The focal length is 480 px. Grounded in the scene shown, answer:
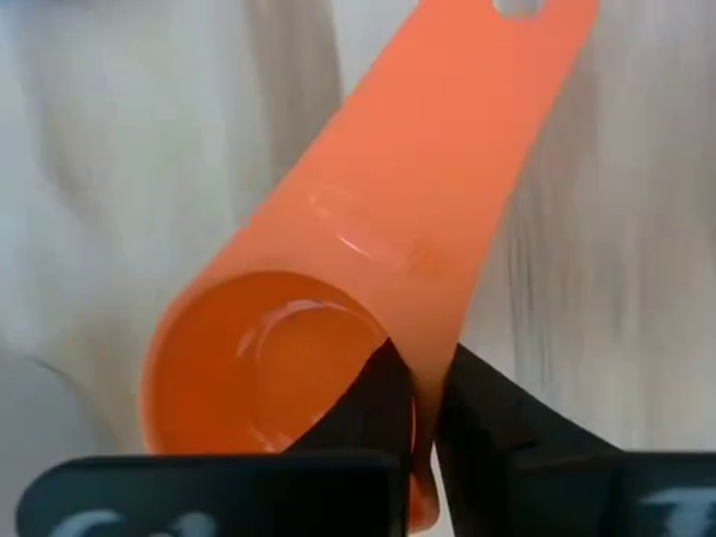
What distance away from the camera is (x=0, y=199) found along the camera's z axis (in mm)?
209

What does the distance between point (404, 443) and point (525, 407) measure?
0.068ft

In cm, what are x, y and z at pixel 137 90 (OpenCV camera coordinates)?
(-7.6, -6.1, 16.9)

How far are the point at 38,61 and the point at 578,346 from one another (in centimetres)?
21.3

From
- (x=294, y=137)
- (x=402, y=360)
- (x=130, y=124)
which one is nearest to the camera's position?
(x=402, y=360)

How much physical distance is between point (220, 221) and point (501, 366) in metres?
0.102

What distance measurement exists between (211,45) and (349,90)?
50 mm

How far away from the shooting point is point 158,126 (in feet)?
0.550

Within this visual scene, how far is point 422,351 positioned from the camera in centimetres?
9.5

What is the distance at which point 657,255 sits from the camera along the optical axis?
11.4cm

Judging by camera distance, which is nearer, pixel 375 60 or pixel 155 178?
pixel 375 60

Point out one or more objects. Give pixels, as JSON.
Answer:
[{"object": "orange measuring cup", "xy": [325, 299]}]

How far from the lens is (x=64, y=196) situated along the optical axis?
0.193 m

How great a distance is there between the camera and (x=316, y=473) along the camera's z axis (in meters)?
0.035

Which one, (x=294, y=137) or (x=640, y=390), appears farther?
(x=294, y=137)

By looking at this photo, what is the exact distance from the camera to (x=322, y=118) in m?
0.143

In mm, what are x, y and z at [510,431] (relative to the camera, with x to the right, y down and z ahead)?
(20, 21, 62)

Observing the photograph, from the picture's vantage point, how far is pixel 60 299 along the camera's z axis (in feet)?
0.677
